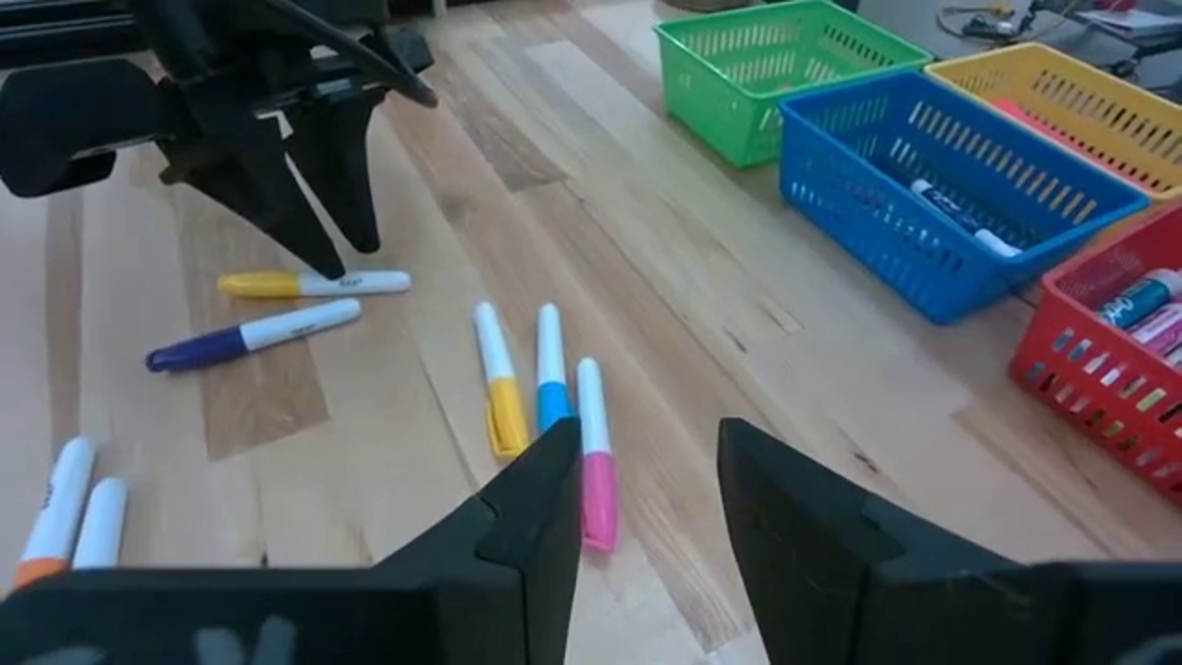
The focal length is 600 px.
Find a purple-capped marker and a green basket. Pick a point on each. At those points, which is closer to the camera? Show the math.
Purple-capped marker: at (224, 344), depth: about 26.0 cm
Green basket: at (745, 56), depth: about 44.6 cm
Compare the depths: 26.0 < 44.6
Closer to the camera: purple-capped marker
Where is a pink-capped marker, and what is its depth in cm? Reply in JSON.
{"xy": [601, 508], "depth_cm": 21.9}
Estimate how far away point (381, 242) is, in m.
0.325
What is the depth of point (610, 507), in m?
0.220
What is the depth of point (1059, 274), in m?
0.246
